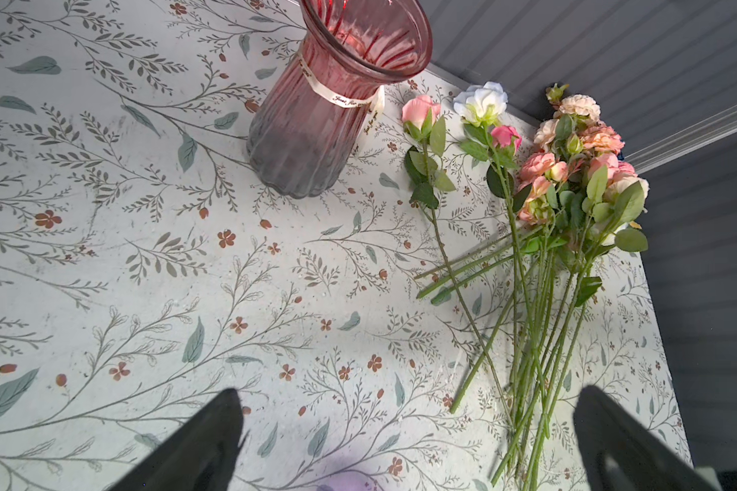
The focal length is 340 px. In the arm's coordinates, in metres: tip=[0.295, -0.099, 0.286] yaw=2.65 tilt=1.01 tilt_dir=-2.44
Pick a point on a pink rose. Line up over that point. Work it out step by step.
Pink rose: at (416, 109)
Spot straight below the gripper: (253, 393)
Error right in the picture ≈ 0.151 m
Error up in the picture ≈ 0.335 m
Picture right, in the arm's axes = (cos(yaw), sin(yaw)) = (cos(2.65), sin(2.65)) = (-0.882, 0.472)
Picture up, in the arm's axes = (-sin(yaw), cos(yaw)) = (-0.472, -0.882)
Move = error right × picture right + error up × picture up = 0.151 × (-0.882, 0.472) + 0.335 × (-0.472, -0.882) = (-0.291, -0.224) m
Goal = tip + move = (0.295, -0.099) + (-0.291, -0.224) = (0.004, -0.323) m
Length of the move = √((-0.291)² + (-0.224)²) = 0.367 m
Lined up already (within 0.02 m)? 0.367 ≥ 0.02, so no
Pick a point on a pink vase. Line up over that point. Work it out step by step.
Pink vase: at (366, 46)
Spot straight below the gripper: (253, 393)
Error right in the picture ≈ 0.019 m
Error up in the picture ≈ 0.240 m
Picture right, in the arm's axes = (cos(yaw), sin(yaw)) = (cos(2.65), sin(2.65)) = (-0.882, 0.472)
Picture up, in the arm's axes = (-sin(yaw), cos(yaw)) = (-0.472, -0.882)
Move = error right × picture right + error up × picture up = 0.019 × (-0.882, 0.472) + 0.240 × (-0.472, -0.882) = (-0.130, -0.203) m
Goal = tip + move = (0.295, -0.099) + (-0.130, -0.203) = (0.165, -0.302) m
Length of the move = √((-0.130)² + (-0.203)²) = 0.241 m
Lined up already (within 0.02 m)? 0.241 ≥ 0.02, so no
